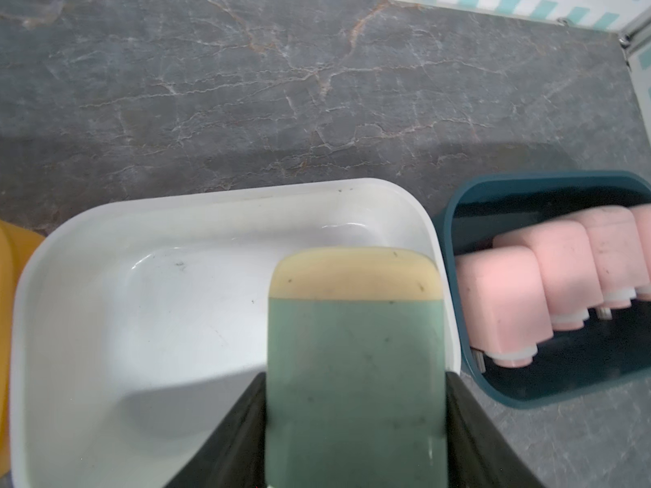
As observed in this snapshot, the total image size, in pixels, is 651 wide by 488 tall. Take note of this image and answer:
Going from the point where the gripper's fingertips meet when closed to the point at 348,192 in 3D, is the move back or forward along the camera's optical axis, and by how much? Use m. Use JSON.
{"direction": "forward", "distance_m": 0.103}

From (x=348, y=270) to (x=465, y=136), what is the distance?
281 millimetres

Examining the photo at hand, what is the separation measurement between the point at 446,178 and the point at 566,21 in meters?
0.334

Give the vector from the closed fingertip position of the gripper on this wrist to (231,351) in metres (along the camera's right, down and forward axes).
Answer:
(-0.081, 0.030, 0.126)

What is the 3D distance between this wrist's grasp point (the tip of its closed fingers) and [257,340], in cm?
14.5

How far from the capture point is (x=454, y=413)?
2.77 inches

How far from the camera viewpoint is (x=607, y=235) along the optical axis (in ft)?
0.654

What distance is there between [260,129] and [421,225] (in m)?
0.167

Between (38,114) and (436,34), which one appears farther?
(436,34)

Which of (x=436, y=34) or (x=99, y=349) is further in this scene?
(x=436, y=34)

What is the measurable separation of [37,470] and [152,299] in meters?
0.097

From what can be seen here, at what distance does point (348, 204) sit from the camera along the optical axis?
0.722 ft

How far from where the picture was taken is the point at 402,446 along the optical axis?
0.074m

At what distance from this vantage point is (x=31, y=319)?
154 millimetres

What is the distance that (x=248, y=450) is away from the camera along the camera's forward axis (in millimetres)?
73

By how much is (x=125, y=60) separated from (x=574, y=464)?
54.2 cm

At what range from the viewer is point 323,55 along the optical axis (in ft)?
0.915

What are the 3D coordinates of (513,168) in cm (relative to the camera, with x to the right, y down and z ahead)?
(21.7, -8.2, 29.0)

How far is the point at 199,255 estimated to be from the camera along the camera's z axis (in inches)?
9.02

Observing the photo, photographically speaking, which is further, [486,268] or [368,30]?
[368,30]

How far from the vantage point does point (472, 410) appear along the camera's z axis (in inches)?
2.60

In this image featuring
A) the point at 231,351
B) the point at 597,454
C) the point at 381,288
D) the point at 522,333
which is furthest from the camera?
the point at 597,454

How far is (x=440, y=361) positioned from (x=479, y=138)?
295mm

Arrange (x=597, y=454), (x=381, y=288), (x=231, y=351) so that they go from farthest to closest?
(x=597, y=454), (x=231, y=351), (x=381, y=288)

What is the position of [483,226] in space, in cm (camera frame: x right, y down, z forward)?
(16.7, -1.7, 27.0)

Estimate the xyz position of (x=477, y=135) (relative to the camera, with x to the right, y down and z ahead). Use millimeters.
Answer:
(173, -115, 290)

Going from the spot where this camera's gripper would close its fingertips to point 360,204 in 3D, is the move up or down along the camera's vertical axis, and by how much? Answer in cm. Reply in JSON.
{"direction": "up", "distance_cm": 7.8}
